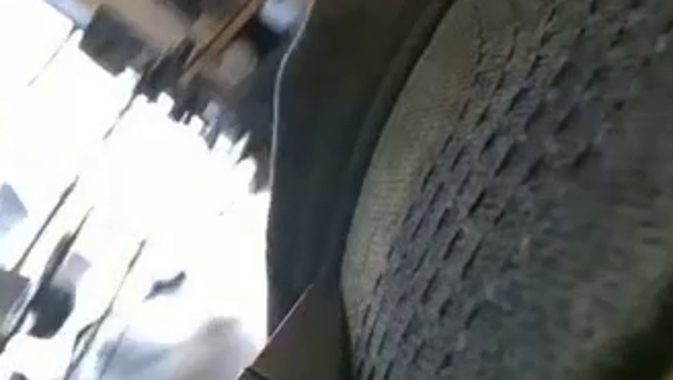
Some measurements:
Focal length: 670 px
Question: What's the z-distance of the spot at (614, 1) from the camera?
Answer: 6.3 centimeters

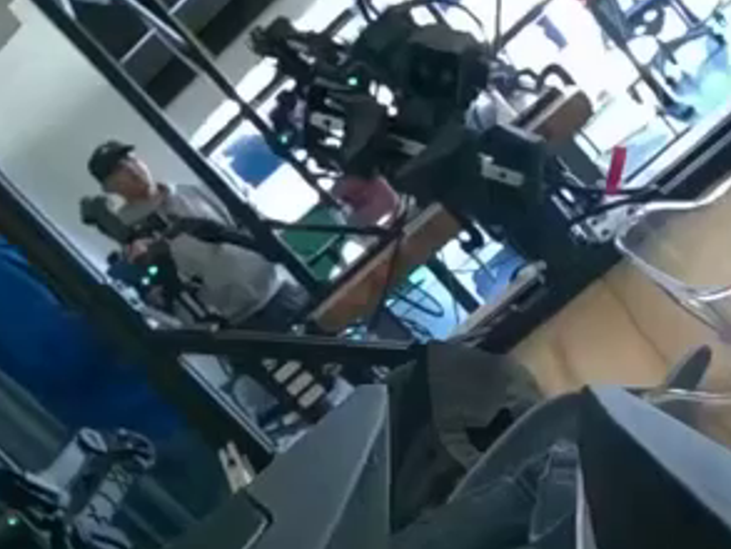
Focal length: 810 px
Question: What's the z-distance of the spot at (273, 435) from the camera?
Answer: 79.3 centimeters

